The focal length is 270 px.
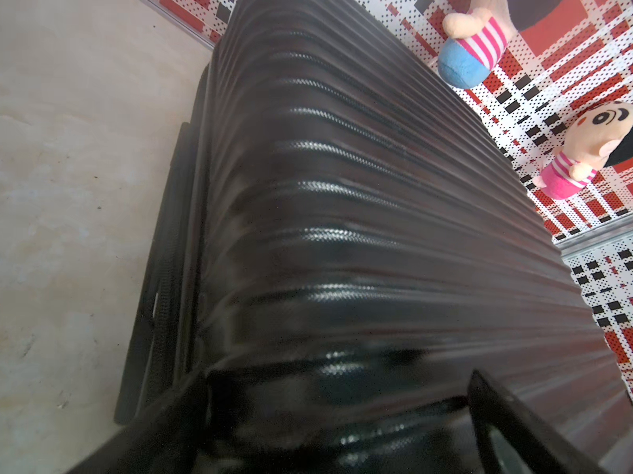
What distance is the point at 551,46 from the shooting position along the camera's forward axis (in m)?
0.40

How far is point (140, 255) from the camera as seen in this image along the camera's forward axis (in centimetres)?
25.5

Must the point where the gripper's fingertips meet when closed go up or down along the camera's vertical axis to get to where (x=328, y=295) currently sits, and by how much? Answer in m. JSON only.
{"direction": "up", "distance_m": 0.031}

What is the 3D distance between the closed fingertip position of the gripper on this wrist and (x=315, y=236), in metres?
0.05

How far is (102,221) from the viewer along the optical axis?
25.0cm

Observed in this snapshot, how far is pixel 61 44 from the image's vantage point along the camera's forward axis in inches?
11.82

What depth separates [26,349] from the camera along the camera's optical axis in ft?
0.64

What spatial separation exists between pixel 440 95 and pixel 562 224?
2.173ft

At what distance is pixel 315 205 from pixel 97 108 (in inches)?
12.39

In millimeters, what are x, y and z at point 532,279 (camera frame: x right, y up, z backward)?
(165, -30, -192)

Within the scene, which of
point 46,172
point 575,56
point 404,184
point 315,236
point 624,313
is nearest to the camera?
point 315,236

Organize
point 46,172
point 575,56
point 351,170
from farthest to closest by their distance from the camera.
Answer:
point 575,56, point 46,172, point 351,170

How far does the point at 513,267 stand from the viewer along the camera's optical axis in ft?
0.59

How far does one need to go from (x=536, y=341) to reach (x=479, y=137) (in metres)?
0.21

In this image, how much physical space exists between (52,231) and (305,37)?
0.24 m

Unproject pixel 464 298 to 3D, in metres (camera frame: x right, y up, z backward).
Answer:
(0.076, -0.029, -0.131)

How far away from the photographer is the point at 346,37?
0.18 m

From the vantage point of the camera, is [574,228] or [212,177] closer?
[212,177]

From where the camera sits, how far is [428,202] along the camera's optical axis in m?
0.15

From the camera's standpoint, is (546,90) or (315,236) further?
(546,90)

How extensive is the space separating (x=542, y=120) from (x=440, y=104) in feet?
1.33

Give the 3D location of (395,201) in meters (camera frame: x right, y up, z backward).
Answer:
(0.040, 0.017, -0.130)

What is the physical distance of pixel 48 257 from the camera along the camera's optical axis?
0.722ft

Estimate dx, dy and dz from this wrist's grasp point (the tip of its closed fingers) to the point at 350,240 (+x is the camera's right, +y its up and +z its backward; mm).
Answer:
(7, 48, -10)

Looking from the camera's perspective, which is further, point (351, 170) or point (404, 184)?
point (404, 184)

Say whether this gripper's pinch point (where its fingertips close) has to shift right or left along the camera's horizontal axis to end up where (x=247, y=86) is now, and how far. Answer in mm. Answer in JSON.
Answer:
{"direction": "left", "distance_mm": 40}

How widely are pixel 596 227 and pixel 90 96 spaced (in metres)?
1.03
